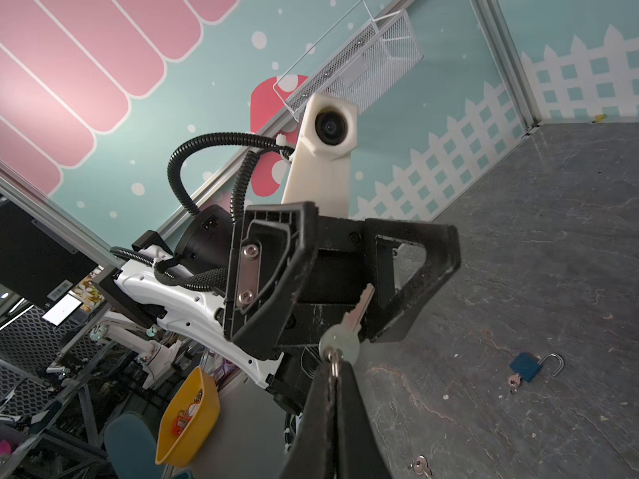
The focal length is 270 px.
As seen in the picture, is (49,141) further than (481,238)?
Yes

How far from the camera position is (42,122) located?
0.571 meters

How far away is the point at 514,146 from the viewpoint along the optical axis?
650 mm

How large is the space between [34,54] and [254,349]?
75.6cm

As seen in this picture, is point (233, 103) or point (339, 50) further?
point (233, 103)

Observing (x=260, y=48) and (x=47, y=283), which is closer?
(x=260, y=48)

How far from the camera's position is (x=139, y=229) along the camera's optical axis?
26.21 inches

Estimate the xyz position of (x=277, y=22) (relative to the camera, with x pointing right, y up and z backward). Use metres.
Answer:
(-0.086, 0.430, -0.556)

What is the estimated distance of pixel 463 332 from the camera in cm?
42.6

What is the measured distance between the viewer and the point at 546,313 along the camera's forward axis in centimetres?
35.8

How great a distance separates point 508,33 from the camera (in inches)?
23.10

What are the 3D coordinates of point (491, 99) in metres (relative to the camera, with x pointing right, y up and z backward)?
(0.452, 0.343, -0.662)

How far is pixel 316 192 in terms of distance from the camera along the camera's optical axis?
0.549ft

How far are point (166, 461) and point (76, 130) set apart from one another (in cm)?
70.3

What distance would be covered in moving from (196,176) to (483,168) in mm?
756

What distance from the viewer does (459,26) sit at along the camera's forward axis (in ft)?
1.958

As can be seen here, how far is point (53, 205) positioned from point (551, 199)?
102.3 centimetres
